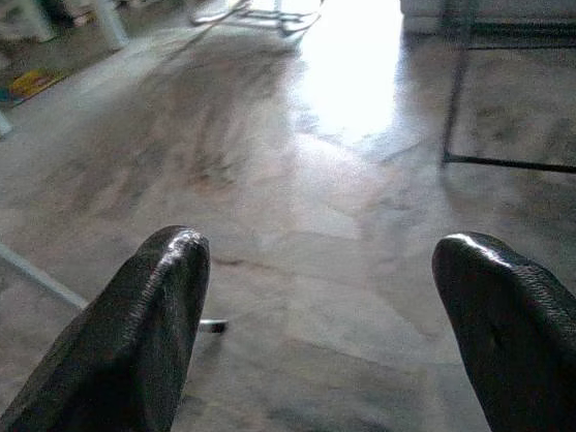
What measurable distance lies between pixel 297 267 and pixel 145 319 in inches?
32.64

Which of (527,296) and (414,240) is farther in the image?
(414,240)

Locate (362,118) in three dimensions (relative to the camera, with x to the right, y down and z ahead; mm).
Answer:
(220, -285, 1226)

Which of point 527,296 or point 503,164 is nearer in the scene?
point 527,296

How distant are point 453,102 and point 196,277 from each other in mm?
994

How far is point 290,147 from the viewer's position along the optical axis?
1.165 meters

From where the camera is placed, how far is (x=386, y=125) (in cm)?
119.1

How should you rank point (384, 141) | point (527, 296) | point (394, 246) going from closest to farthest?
point (527, 296) → point (394, 246) → point (384, 141)

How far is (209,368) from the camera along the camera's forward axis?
0.762 metres

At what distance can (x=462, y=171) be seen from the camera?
103.2 cm

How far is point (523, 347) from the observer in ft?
0.213

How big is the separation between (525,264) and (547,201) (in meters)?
1.027

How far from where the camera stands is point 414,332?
2.526 feet

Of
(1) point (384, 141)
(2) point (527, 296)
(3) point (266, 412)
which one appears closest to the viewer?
(2) point (527, 296)

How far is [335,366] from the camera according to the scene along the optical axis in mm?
742

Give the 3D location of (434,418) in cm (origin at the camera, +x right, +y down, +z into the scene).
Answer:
(24.0, 33.1, 66.2)

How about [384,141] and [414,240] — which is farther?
[384,141]

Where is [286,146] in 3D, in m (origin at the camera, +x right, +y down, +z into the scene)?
(-0.002, -0.192, 1.170)

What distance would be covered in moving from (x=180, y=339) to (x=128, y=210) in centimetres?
104.3

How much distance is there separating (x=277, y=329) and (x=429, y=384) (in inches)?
11.47

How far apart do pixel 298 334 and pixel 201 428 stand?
233 mm

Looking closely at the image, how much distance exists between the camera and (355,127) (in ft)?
3.941

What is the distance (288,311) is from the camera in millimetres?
823
